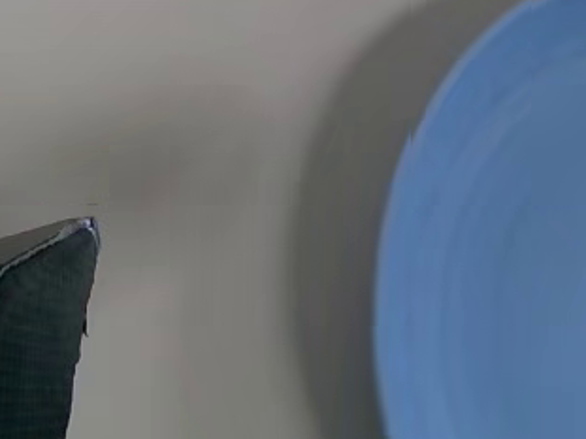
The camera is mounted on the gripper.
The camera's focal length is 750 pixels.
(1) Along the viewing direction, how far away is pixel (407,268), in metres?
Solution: 0.168 m
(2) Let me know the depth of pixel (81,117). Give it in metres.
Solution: 0.172 m
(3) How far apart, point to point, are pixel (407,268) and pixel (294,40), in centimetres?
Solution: 6.6 cm
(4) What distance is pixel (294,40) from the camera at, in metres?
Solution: 0.190 m
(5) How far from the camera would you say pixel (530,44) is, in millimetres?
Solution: 189 mm
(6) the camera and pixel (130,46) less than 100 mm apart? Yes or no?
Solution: no
